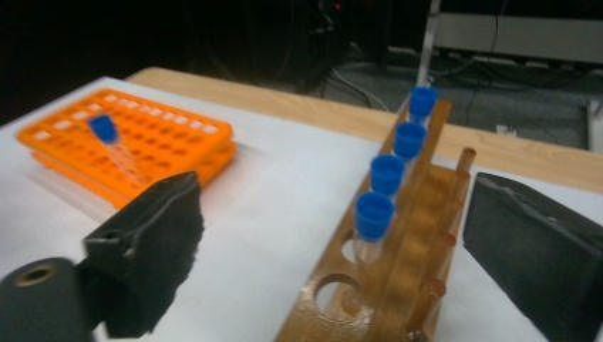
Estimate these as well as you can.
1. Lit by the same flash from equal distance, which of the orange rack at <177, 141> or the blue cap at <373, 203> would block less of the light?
the blue cap
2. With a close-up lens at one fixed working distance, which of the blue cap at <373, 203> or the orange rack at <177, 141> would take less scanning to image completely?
the blue cap
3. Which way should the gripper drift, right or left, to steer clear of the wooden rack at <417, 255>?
left
